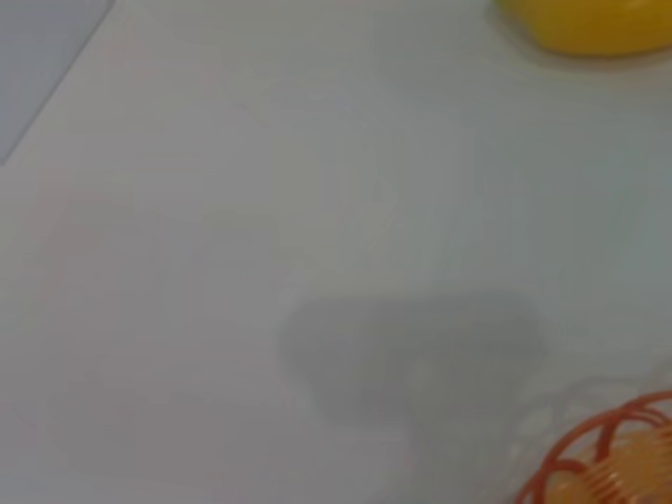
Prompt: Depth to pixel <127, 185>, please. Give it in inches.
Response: 14.9 in

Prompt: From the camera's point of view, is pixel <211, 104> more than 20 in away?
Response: No

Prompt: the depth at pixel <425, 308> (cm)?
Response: 29.2 cm

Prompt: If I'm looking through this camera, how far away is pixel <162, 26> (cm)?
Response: 45.1 cm

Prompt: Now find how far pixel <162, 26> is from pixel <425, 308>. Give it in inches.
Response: 11.5 in

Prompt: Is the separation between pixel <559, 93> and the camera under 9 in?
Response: No

